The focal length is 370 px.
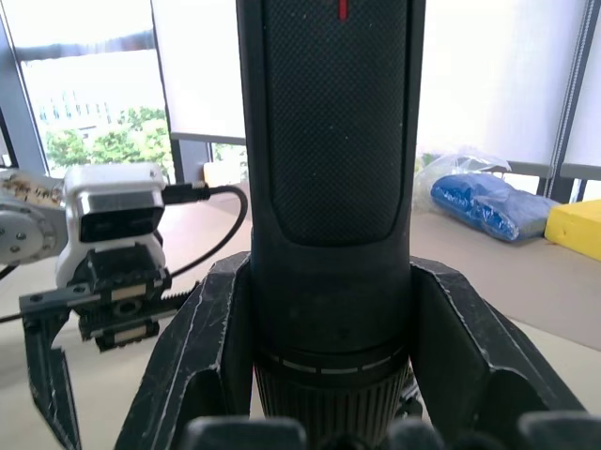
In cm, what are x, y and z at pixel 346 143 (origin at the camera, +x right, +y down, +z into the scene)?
(0.8, -1.3, 6.3)

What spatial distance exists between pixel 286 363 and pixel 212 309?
22 mm

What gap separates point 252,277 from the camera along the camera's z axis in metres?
0.08

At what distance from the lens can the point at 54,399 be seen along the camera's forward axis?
0.15m

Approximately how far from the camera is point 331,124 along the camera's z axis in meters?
0.06

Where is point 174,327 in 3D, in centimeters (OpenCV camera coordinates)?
(-2.2, 1.9, 6.4)

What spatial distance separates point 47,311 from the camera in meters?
0.18

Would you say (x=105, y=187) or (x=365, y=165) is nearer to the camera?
(x=365, y=165)

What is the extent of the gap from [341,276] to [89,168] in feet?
0.53

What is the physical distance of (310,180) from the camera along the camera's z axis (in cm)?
6.4

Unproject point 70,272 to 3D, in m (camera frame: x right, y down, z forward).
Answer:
(-0.137, 0.031, 0.216)

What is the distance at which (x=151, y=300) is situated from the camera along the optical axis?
225mm

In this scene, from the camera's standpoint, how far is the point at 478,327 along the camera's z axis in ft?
0.20

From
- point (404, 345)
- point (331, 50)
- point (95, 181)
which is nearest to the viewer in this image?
point (331, 50)

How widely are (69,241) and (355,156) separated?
20.4cm

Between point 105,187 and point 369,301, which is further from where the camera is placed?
point 105,187

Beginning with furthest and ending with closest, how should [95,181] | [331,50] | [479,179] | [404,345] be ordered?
[479,179] → [95,181] → [404,345] → [331,50]

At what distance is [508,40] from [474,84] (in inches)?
3.89

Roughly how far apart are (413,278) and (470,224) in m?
0.48

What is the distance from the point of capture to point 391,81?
6.2cm

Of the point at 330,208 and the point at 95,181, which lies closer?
the point at 330,208

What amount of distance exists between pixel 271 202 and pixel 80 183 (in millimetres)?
146

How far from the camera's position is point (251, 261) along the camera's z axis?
0.08 meters
